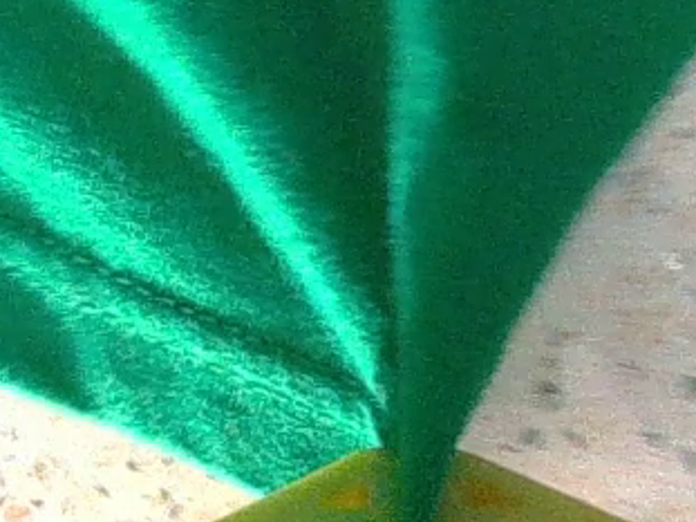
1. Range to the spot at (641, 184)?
9.5 centimeters
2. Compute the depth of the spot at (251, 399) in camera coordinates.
10.8 centimeters
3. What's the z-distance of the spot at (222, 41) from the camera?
9.1 centimeters
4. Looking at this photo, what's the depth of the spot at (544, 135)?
9.3 centimeters
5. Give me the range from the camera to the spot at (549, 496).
8.0 centimeters
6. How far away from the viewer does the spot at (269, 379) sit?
10.7 centimeters
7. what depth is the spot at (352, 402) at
10.8 centimeters
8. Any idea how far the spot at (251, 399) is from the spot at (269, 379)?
0.4 centimeters
